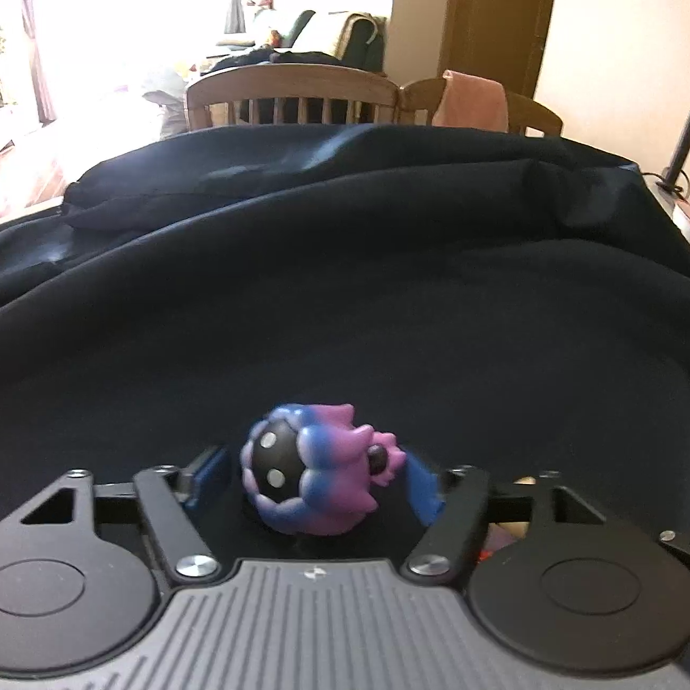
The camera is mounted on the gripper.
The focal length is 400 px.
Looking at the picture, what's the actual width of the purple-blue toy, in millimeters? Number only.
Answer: 57
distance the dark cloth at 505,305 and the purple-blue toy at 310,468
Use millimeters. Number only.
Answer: 185
